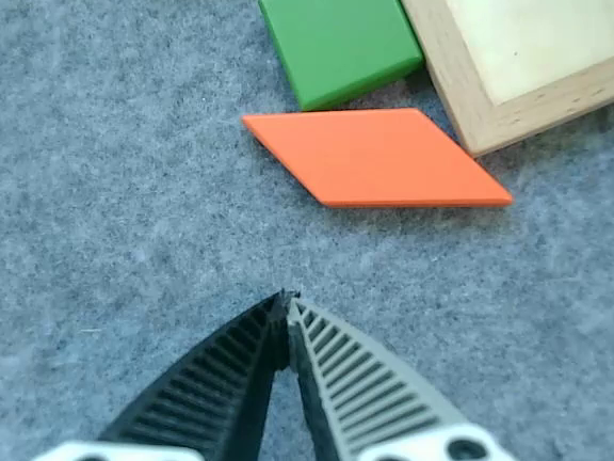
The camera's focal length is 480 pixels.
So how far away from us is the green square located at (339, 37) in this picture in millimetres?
128 millimetres
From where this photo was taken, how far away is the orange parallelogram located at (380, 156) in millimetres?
124 millimetres
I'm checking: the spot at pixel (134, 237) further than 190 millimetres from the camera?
no
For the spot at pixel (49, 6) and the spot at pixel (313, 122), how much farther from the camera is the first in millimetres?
33 millimetres
